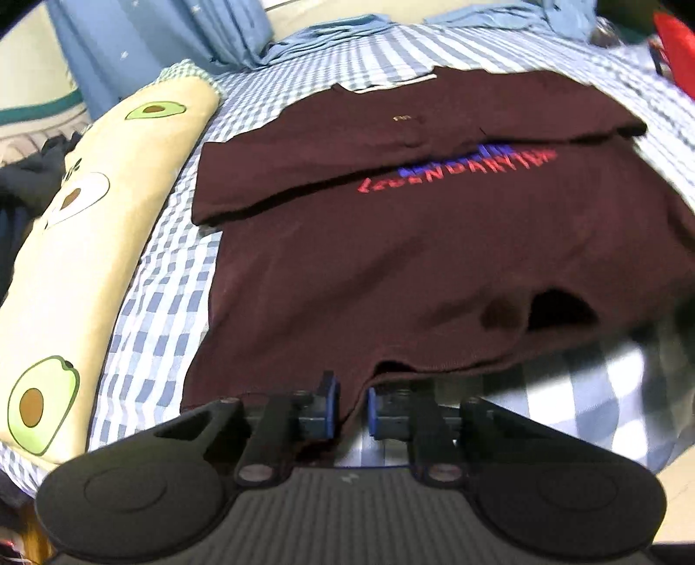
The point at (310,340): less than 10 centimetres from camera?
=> no
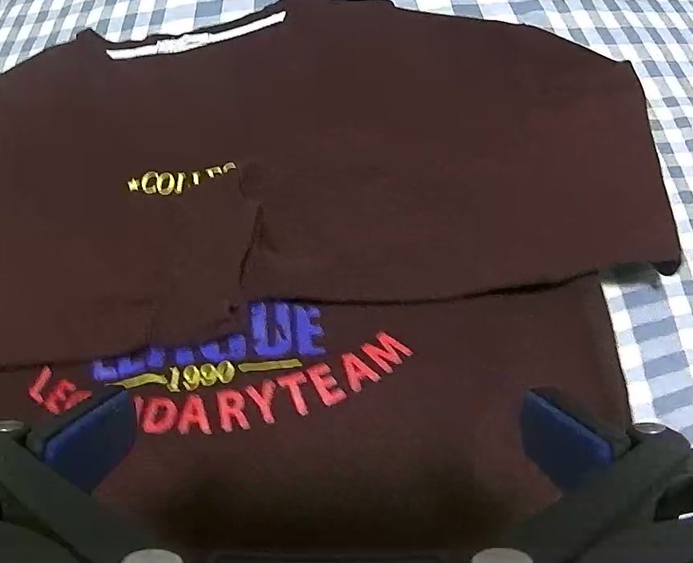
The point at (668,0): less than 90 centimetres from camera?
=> yes
